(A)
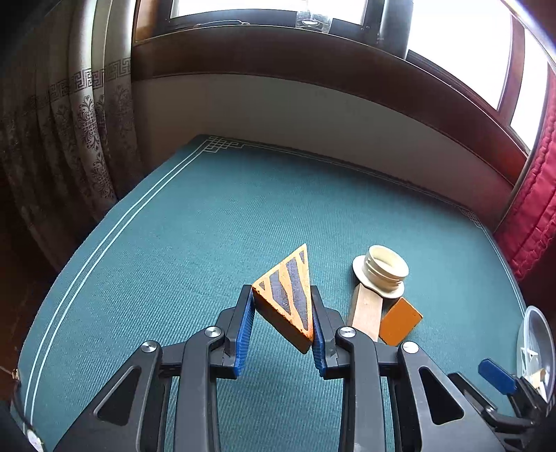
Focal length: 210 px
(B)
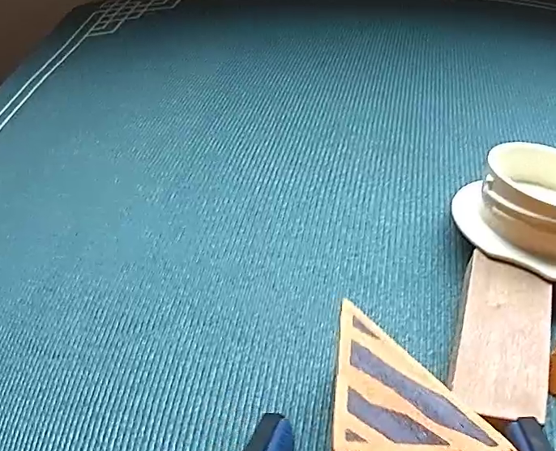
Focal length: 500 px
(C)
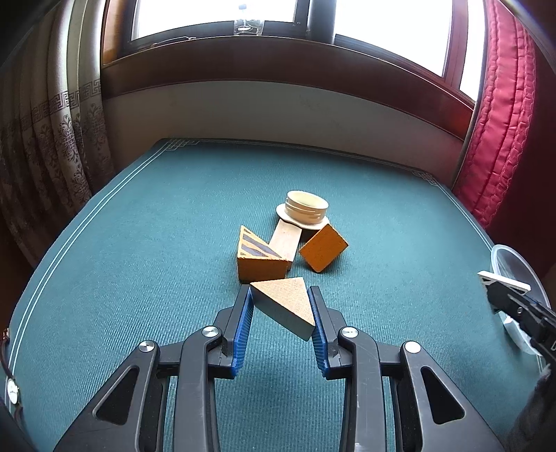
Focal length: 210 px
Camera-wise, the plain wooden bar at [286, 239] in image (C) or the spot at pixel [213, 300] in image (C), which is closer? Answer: the spot at pixel [213, 300] in image (C)
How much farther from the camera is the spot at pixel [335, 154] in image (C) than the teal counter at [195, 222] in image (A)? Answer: 22.9 cm
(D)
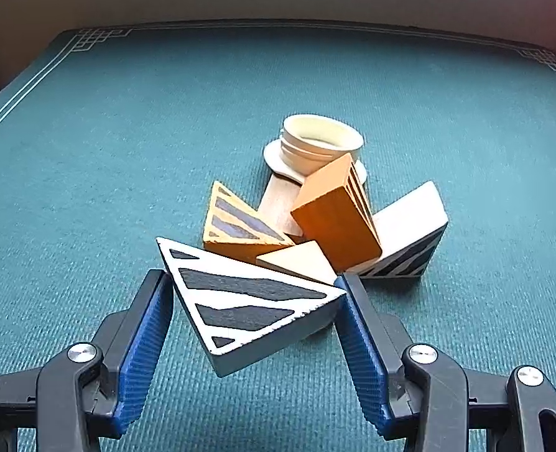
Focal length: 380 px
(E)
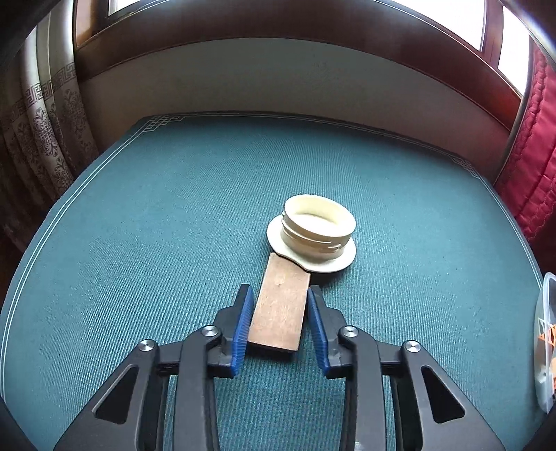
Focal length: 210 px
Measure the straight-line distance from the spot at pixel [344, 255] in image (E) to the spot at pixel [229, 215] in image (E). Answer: approx. 9.7 cm
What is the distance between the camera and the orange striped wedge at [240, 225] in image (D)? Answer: approx. 17.4 cm
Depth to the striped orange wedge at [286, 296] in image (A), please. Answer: approx. 9.9 cm
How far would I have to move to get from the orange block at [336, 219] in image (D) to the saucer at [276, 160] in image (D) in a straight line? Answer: approx. 6.9 cm
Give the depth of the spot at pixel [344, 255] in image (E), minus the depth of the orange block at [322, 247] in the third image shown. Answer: -6.4 cm
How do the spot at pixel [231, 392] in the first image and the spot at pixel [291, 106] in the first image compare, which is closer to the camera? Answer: the spot at pixel [231, 392] in the first image
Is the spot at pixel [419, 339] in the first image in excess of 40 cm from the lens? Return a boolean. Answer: false
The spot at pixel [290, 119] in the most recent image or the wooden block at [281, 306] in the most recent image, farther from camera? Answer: the spot at pixel [290, 119] in the most recent image
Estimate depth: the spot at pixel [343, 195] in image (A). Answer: approx. 32.8 cm
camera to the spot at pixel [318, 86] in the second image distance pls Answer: approx. 26.2 cm
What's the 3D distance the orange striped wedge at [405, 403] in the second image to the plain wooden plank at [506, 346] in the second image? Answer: approx. 4.2 cm
